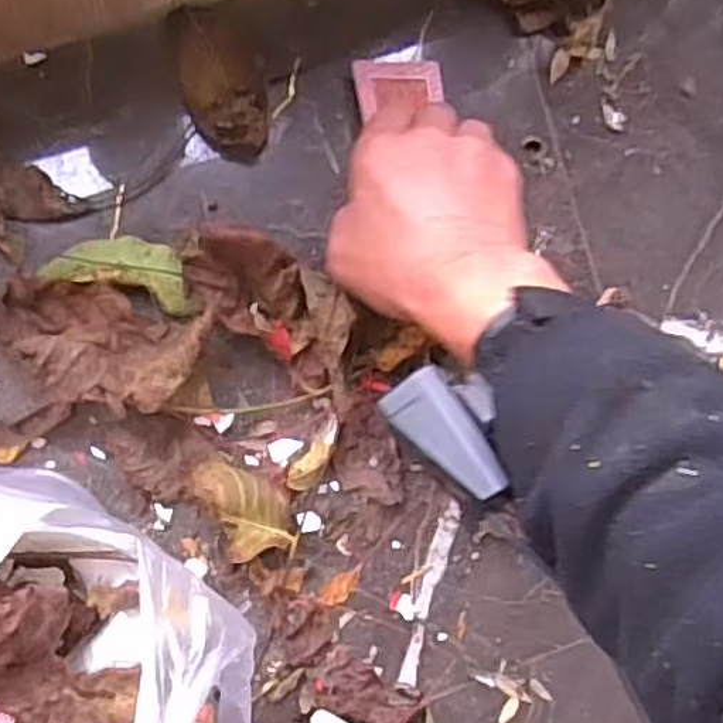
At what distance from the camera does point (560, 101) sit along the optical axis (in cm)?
56.1

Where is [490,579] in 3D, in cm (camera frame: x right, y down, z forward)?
(7.8, 13.7, 53.1)

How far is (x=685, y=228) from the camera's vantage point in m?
0.572

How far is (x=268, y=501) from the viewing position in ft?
1.604

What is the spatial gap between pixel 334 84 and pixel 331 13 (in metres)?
0.039

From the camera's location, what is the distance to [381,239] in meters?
0.435

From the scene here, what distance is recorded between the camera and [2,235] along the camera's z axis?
47.5 centimetres

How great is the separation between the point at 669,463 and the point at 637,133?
0.317 metres

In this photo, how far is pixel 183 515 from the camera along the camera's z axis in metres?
0.499

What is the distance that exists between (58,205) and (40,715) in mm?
281

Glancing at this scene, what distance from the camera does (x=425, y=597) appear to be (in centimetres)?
52.3

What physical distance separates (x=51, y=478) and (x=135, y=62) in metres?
0.248

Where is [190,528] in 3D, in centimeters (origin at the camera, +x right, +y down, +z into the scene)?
(-10.2, 10.1, 50.0)

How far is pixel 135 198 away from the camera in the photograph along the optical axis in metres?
0.510

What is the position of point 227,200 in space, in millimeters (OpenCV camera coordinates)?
(-80, -89, 519)

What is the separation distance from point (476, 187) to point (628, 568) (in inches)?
7.98

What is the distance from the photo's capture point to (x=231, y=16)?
526 mm

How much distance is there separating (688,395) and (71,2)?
1.214 feet
